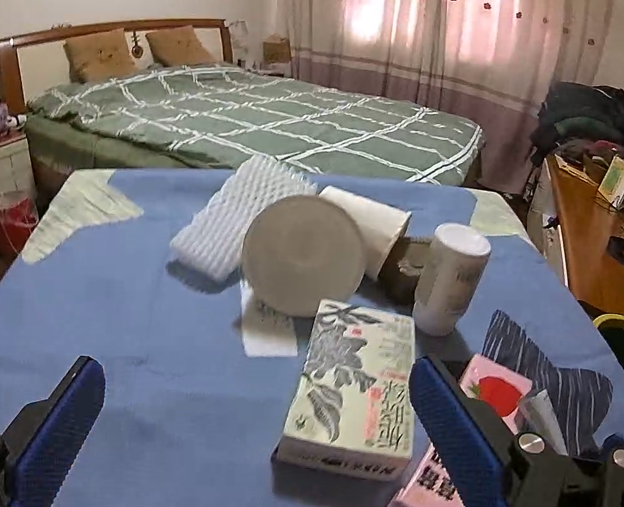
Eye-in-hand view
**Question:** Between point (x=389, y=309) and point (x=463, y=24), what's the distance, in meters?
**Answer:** approx 3.034m

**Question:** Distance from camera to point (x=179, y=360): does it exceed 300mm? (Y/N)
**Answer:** N

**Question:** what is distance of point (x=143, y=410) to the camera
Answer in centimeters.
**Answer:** Approximately 20.9cm.

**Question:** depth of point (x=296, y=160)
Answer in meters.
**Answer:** The depth is 1.107m.

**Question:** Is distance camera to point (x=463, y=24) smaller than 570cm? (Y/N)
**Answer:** Y

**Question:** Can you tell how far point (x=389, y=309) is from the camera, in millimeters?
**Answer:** Estimated at 322mm.

